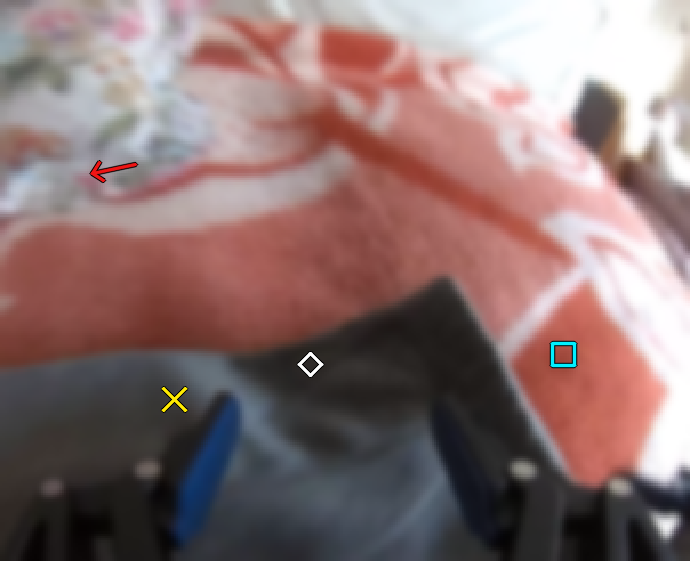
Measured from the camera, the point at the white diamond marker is 170 mm away.
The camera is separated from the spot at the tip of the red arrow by 218 mm.
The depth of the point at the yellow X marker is 135 mm.
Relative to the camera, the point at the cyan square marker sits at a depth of 255 mm.
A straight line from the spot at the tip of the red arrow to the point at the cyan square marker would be 408 mm long.
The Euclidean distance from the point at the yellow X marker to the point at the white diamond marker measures 67 mm.
